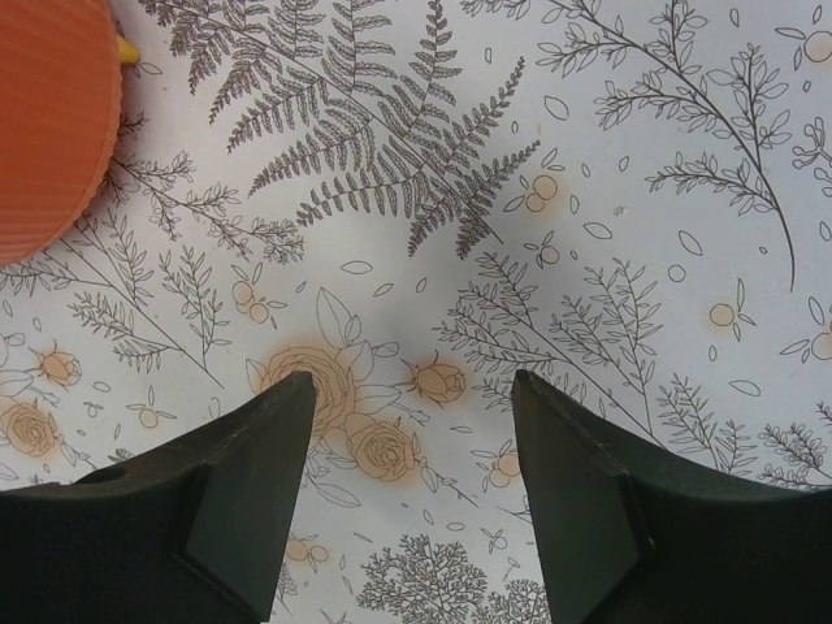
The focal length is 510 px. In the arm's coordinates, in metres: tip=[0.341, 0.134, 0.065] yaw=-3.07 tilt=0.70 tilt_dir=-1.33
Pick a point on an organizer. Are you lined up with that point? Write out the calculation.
Organizer: at (46, 117)
Spot straight below the gripper: (432, 342)
Error right in the picture ≈ -0.108 m
Error up in the picture ≈ 0.076 m
Picture right, in the arm's axes = (cos(yaw), sin(yaw)) = (cos(-3.07), sin(-3.07)) = (-0.997, -0.072)
Picture up, in the arm's axes = (-sin(yaw), cos(yaw)) = (0.072, -0.997)
Move = error right * picture right + error up * picture up = -0.108 * (-0.997, -0.072) + 0.076 * (0.072, -0.997) = (0.113, -0.068) m
Target = tip + move = (0.341, 0.134) + (0.113, -0.068) = (0.454, 0.066) m
Distance to move = sqrt(0.113^2 + (-0.068)^2) = 0.132 m
Lined up (within 0.02 m)? 0.132 >= 0.02, so no
